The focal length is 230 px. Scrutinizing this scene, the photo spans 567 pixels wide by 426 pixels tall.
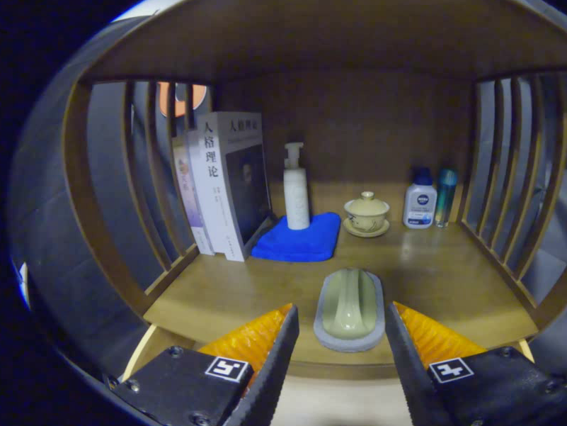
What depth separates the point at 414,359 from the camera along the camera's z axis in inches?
2.56

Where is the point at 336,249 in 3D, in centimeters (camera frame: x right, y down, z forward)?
(8.9, 7.2, 37.7)

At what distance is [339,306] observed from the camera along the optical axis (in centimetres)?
19.7

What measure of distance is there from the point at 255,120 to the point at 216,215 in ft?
0.70

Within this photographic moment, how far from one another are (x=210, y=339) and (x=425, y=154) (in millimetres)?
497

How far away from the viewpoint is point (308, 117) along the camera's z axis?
406mm

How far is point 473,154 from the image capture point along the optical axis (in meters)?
0.31

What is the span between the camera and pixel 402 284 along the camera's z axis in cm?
26.5

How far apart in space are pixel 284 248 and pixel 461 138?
16.48 inches

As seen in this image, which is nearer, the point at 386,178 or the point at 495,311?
the point at 495,311

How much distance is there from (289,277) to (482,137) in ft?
1.45

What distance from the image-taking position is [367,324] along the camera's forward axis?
0.590 ft

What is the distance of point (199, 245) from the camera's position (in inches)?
16.15

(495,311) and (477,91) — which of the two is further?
(477,91)

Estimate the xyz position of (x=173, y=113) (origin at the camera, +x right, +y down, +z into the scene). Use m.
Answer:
(-0.201, -0.185, 0.316)

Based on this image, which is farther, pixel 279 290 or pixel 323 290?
pixel 279 290

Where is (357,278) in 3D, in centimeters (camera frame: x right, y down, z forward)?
(7.6, 8.1, 22.5)

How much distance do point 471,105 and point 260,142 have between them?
43.1cm

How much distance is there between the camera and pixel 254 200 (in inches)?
17.00

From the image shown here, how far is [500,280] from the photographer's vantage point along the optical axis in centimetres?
20.3

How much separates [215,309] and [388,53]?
0.48 metres
